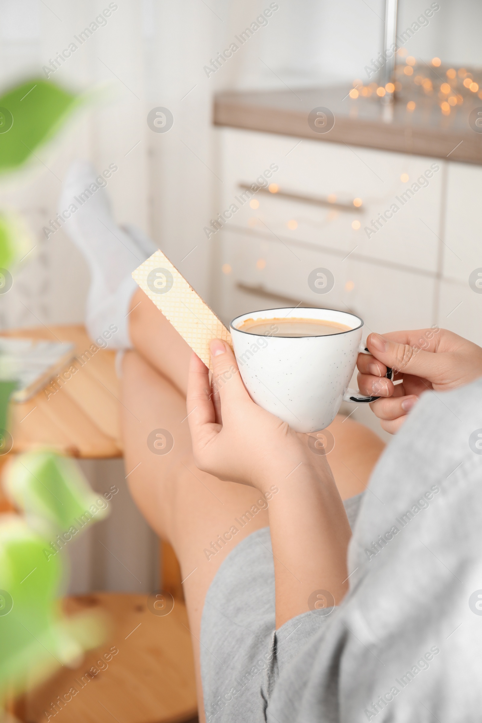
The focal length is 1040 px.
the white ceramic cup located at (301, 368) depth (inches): 28.2
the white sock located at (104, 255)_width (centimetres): 8.7
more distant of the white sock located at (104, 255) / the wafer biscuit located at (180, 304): white sock
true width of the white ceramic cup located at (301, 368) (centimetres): 8.3
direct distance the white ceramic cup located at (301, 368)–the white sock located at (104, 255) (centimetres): 61.6
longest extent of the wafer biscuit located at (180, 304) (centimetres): 8.5
